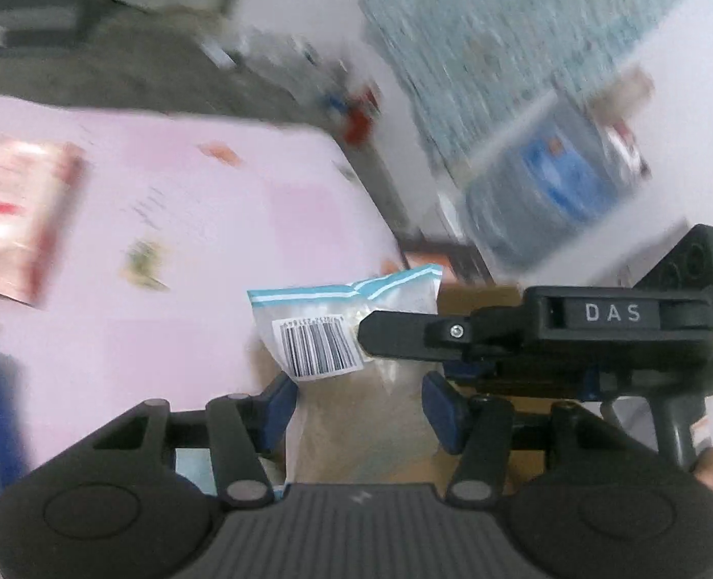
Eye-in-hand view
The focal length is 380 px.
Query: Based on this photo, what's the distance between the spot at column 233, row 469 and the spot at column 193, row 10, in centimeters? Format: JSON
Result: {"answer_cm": 231.2}
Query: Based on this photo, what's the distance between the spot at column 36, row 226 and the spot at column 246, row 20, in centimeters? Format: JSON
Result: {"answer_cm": 177.7}
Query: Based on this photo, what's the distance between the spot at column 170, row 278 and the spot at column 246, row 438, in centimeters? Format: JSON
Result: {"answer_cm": 31.3}
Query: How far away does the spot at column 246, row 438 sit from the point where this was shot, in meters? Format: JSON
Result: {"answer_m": 0.080}
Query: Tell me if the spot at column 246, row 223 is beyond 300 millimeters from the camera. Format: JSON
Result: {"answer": true}
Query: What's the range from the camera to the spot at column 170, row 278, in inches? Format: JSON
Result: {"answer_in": 13.6}
